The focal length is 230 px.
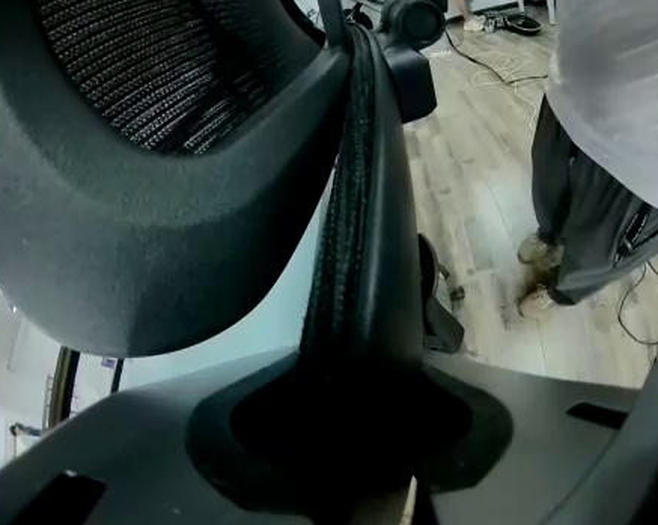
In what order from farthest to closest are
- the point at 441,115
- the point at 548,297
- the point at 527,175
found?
the point at 441,115 > the point at 527,175 > the point at 548,297

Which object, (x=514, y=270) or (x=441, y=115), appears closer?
(x=514, y=270)

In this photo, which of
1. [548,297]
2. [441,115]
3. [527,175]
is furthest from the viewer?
[441,115]

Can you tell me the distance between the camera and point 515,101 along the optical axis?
1.35 meters

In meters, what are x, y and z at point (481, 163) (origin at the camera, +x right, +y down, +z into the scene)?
(1.117, -0.713, 1.362)

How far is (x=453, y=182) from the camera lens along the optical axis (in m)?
1.43

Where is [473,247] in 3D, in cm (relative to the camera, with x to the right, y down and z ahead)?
(85.4, -7.4, 119.7)

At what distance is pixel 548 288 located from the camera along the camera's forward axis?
80.8cm

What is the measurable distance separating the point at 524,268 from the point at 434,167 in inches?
39.91

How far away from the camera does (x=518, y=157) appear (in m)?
1.21

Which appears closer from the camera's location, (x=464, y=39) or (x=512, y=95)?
(x=512, y=95)

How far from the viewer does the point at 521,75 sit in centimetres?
138.9

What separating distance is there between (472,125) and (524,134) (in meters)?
0.46

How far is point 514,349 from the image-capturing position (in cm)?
88.6

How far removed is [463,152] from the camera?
1.48 m

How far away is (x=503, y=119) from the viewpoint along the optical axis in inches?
53.80

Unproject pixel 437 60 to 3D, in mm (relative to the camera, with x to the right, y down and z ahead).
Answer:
(1440, -2697, 2158)

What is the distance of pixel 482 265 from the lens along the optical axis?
3.705 ft

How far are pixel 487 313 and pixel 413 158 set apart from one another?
1361 millimetres

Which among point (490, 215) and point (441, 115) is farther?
point (441, 115)

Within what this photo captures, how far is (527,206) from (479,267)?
52.0cm

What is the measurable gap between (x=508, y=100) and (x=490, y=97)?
0.19 m

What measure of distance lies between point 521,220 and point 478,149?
712mm
